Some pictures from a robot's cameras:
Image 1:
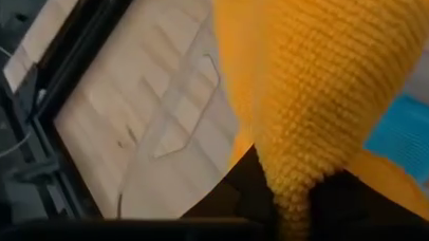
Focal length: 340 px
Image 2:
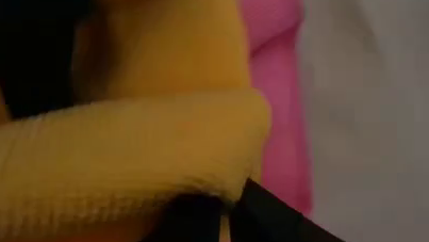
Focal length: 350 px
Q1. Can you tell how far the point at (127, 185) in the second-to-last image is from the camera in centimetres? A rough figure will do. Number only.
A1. 36

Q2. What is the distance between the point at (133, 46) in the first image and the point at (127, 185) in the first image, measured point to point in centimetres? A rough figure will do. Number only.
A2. 16

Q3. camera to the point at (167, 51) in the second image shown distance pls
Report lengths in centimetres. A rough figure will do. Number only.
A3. 11

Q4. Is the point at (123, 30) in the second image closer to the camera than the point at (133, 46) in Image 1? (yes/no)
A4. Yes

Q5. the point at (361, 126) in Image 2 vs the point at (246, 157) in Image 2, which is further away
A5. point at (361, 126) in Image 2

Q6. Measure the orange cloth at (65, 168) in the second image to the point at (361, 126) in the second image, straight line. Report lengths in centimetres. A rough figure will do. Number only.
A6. 12

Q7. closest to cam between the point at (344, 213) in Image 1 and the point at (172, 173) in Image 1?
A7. point at (344, 213) in Image 1

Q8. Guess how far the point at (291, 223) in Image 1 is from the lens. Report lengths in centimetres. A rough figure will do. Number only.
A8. 7

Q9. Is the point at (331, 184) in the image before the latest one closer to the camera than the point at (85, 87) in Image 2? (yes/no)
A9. Yes

